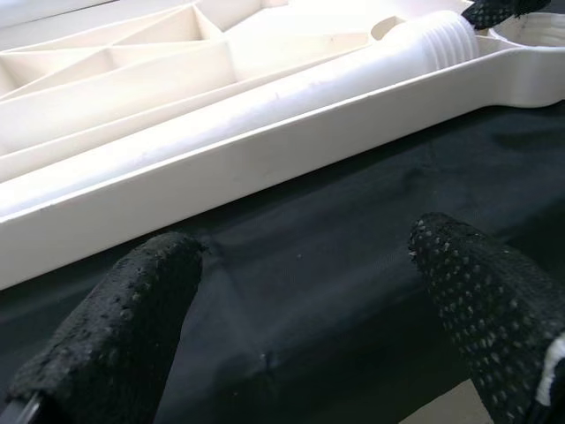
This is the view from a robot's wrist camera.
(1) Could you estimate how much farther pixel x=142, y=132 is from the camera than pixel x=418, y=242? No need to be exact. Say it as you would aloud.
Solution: seven centimetres
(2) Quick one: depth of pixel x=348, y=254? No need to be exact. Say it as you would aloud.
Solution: fifteen centimetres
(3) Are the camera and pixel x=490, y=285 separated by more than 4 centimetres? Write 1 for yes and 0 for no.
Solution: 1
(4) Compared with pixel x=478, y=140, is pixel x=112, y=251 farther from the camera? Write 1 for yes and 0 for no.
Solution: 0
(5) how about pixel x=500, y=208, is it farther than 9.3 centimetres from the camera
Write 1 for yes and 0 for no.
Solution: 1
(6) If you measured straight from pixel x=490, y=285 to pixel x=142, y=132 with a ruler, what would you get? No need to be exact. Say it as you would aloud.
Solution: fifteen centimetres
